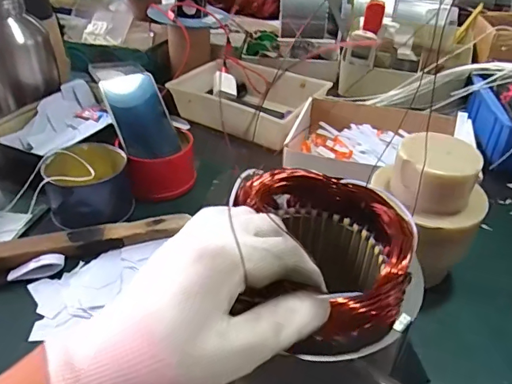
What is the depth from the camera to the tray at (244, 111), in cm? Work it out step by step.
Opposite edges: (166, 87), (331, 83)
True size parallel to the image plane ≈ 29.6 cm
Size in pixels = √((331 - 166)² + (87 - 83)²) = 165 px
Focal length ≈ 440 px
Distance from the camera = focal length · true size / size in pixels = 440 · 29.6 / 165 = 78.9 cm
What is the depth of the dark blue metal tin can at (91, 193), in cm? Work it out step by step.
Opposite edges: (45, 192), (129, 177)
True size parallel to the image plane ≈ 10.6 cm
Size in pixels = √((129 - 45)² + (192 - 177)²) = 85 px
Distance from the camera = focal length · true size / size in pixels = 440 · 10.6 / 85 = 54.9 cm
